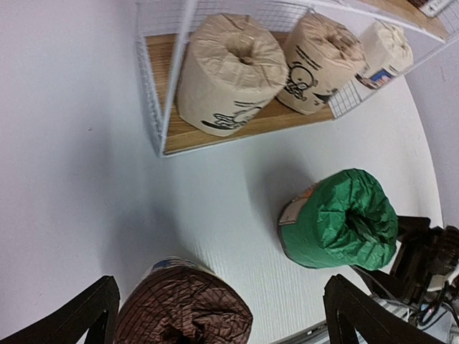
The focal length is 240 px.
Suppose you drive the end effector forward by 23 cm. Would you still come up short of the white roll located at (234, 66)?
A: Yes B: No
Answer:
B: No
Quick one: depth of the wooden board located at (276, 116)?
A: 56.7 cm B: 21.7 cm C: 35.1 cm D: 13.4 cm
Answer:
C: 35.1 cm
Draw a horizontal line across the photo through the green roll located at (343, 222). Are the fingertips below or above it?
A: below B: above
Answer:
A: below
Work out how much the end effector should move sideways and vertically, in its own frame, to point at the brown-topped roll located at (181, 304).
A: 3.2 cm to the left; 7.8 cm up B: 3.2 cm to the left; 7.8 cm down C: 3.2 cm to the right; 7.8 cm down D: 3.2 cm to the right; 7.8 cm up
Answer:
B: 3.2 cm to the left; 7.8 cm down
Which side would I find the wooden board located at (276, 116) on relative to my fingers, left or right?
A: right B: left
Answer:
A: right
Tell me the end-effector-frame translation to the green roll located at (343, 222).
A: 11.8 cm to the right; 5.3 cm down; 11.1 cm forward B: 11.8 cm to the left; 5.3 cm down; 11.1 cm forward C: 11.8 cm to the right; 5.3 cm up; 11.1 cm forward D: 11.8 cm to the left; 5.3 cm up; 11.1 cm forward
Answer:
A: 11.8 cm to the right; 5.3 cm down; 11.1 cm forward
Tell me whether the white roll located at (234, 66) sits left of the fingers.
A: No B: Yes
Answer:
A: No
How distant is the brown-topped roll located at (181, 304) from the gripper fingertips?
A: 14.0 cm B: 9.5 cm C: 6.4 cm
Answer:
B: 9.5 cm
